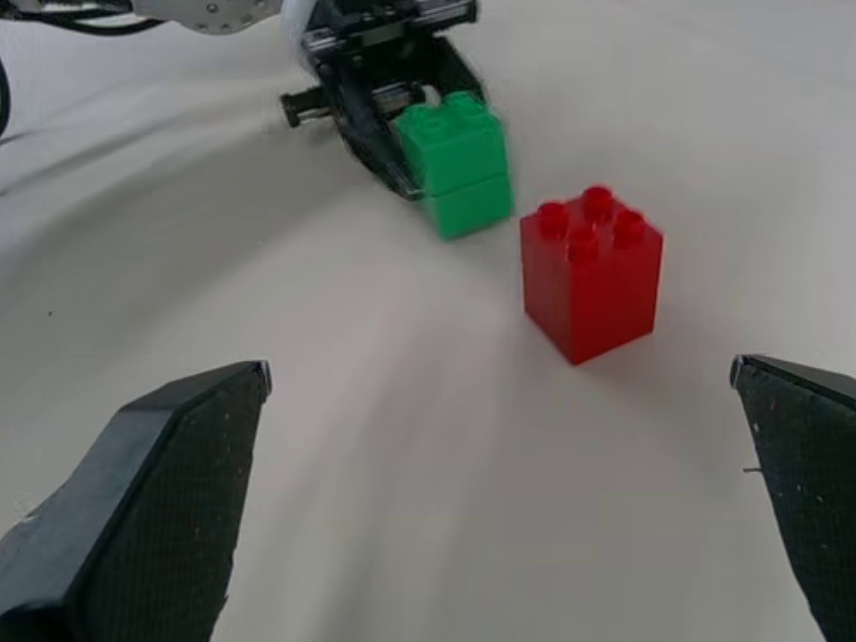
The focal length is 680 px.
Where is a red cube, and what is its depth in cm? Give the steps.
Position in the image: (589, 274)
Edge pixels: (592, 186), (592, 358)
Size in the image = 358 − 186 = 172 px
Actual size ≈ 5.2 cm
Depth = focal length × actual size / size in the image = 680 × 5.2 / 172 = 20.6 cm
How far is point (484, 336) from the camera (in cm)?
22.3
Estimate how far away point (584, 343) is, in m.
0.20
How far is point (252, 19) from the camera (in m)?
0.34
